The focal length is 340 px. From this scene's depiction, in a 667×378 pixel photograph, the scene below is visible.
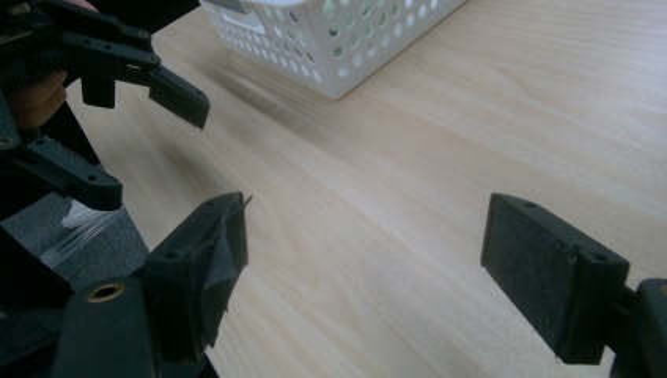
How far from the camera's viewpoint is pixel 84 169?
0.156 meters

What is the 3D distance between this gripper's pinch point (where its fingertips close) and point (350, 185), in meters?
0.102

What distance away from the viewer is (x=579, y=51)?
0.232m

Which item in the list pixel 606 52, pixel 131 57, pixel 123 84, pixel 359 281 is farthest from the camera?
pixel 123 84

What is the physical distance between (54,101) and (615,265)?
11.36 inches

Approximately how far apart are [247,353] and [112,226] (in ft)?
4.244

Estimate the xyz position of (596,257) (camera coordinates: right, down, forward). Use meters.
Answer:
(0.052, 0.013, 0.066)

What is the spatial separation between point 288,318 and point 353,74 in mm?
181

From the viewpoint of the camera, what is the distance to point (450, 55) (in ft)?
0.876

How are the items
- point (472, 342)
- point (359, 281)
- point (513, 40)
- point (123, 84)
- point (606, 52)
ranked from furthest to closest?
1. point (123, 84)
2. point (513, 40)
3. point (606, 52)
4. point (359, 281)
5. point (472, 342)

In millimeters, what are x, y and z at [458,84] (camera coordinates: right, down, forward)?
(90, -75, 244)

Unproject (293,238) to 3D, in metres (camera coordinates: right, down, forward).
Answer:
(-0.023, 0.029, 0.200)

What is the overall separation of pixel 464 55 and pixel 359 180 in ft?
0.452

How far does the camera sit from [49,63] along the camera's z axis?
187mm

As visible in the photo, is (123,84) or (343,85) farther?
(123,84)

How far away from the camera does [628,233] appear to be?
0.153m

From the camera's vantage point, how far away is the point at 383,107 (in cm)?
25.0

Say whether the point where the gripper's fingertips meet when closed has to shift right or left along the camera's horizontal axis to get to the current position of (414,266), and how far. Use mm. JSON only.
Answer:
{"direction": "right", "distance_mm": 32}

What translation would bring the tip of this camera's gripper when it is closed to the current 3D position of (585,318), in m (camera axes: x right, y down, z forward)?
(0.042, 0.020, -0.044)

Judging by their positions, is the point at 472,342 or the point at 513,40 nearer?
the point at 472,342

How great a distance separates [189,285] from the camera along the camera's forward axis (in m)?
0.064

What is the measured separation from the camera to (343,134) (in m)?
0.244

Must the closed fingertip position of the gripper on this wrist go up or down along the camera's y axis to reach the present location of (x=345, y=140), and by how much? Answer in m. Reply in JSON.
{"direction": "up", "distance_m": 0.040}

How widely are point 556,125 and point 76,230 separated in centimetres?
152.4

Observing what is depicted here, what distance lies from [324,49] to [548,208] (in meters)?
0.166

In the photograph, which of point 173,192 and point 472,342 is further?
point 173,192

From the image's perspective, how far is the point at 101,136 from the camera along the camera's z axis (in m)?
0.336
